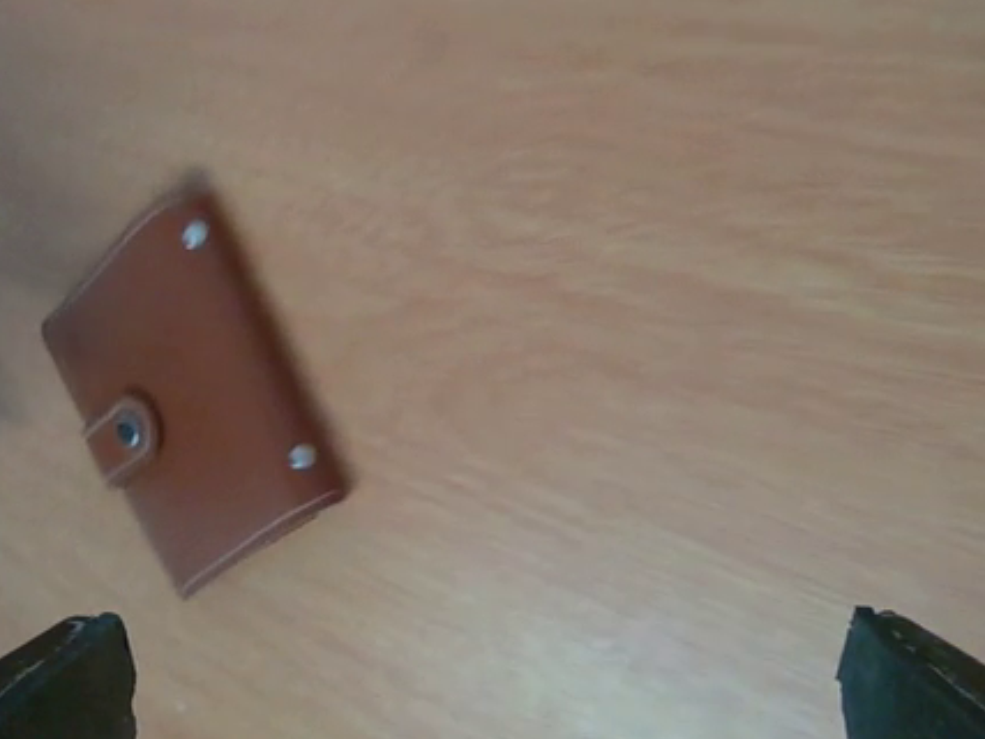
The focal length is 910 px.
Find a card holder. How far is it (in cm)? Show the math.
Location: (201, 421)
Edge pixels: (115, 242), (260, 547)
Size in pixels = √((260 - 115)² + (547 - 242)²) = 338 px
Real size ≈ 10.3 cm
Distance from the camera = focal length · real size / size in pixels = 910 · 10.3 / 338 = 27.7 cm
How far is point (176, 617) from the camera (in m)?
0.304
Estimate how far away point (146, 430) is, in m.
0.275
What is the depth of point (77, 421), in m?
0.322
